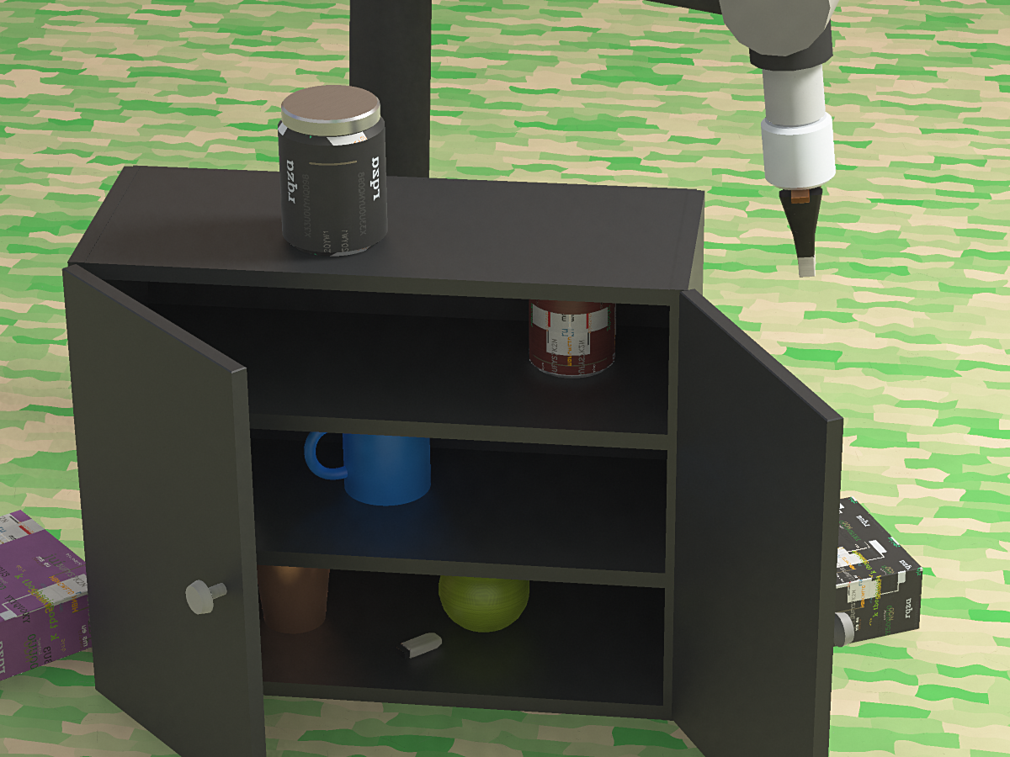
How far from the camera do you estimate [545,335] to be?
8.755 feet

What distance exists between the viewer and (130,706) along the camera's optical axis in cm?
271.7

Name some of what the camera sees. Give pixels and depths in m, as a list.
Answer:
- jar (332, 170): 2.551 m

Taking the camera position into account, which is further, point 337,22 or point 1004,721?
point 337,22

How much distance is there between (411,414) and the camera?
8.616 ft

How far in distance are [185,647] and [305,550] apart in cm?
14.9

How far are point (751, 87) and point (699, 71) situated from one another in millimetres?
85

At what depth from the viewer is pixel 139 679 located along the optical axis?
8.813 ft

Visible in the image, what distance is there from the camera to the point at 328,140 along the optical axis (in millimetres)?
2543

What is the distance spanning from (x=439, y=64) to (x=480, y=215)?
1.474m

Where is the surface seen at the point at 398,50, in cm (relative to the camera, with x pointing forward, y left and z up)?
(293.4, 9.9, 30.7)

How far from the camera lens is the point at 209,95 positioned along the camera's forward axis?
4.019m

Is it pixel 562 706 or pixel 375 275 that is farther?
pixel 562 706

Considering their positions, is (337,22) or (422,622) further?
(337,22)

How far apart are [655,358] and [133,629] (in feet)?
1.651

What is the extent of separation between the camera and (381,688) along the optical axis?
8.983 ft

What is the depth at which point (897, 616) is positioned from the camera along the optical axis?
9.285ft

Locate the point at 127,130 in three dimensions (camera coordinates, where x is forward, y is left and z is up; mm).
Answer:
(3916, 470, 309)
